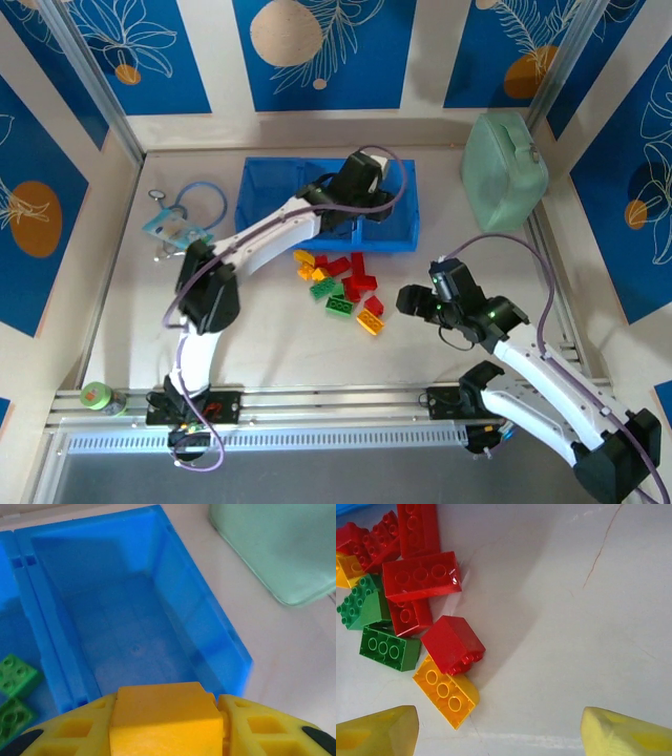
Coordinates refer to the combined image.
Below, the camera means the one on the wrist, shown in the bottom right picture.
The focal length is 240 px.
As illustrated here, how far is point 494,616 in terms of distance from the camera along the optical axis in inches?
8.21

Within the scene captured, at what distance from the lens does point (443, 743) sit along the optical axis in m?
0.227

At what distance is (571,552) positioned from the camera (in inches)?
7.26

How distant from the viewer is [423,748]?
0.236 meters

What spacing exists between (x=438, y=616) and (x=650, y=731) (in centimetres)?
20.0

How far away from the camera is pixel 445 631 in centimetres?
19.2

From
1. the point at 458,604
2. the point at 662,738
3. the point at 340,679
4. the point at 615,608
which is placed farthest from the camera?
the point at 340,679

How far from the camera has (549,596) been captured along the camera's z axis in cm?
19.0

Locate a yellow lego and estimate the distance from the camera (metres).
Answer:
(446, 692), 0.207 metres

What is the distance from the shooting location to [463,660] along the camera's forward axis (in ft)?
0.619

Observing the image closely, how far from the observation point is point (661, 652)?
0.159m

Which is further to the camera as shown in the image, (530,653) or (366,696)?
(366,696)

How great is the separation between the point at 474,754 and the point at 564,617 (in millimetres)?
147

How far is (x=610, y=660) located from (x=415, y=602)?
0.171m

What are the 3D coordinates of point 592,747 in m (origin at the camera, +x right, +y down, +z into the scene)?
(0.032, 0.043, 0.085)

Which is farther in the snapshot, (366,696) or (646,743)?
(366,696)

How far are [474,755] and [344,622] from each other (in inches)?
7.88

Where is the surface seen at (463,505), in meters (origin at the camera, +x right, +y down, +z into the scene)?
(-0.039, -0.119, 0.225)
